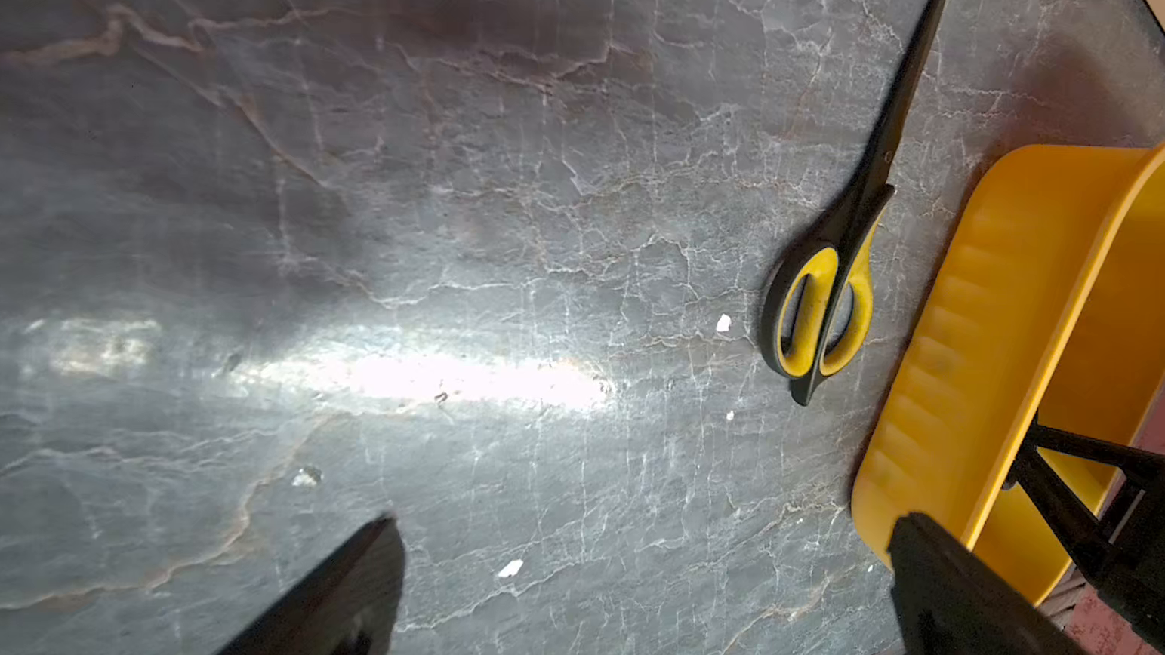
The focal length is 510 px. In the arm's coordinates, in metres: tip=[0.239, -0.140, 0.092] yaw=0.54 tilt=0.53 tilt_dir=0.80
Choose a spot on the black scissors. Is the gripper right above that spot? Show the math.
Black scissors: at (825, 259)
Spot straight below the gripper: (519, 346)
Error right in the image ≈ 0.123 m
Error up in the image ≈ 0.009 m
Image right, in the arm's axes = (cos(yaw), sin(yaw)) = (cos(0.54), sin(0.54)) = (0.858, 0.514)
Image up, in the arm's axes = (-sin(yaw), cos(yaw)) = (-0.514, 0.858)
Move = error right × image right + error up × image up = 0.123 × (0.858, 0.514) + 0.009 × (-0.514, 0.858) = (0.101, 0.071) m
Goal = tip + move = (0.239, -0.140) + (0.101, 0.071) = (0.340, -0.069) m
Length of the move = √(0.101² + 0.071²) = 0.123 m
Lined up (within 0.02 m)? 0.123 ≥ 0.02, so no
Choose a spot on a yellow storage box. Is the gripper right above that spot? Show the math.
Yellow storage box: at (1067, 296)
Spot straight below the gripper: (519, 346)
Error right in the image ≈ 0.205 m
Error up in the image ≈ -0.005 m (as if seen from straight overhead; perspective puts the point's pixel above the landing spot)
Image right, in the arm's axes = (cos(yaw), sin(yaw)) = (cos(0.54), sin(0.54)) = (0.858, 0.514)
Image up, in the arm's axes = (-sin(yaw), cos(yaw)) = (-0.514, 0.858)
Move = error right × image right + error up × image up = 0.205 × (0.858, 0.514) + (-0.005) × (-0.514, 0.858) = (0.178, 0.101) m
Goal = tip + move = (0.239, -0.140) + (0.178, 0.101) = (0.417, -0.039) m
Length of the move = √(0.178² + 0.101²) = 0.205 m
Lined up (within 0.02 m)? 0.205 ≥ 0.02, so no
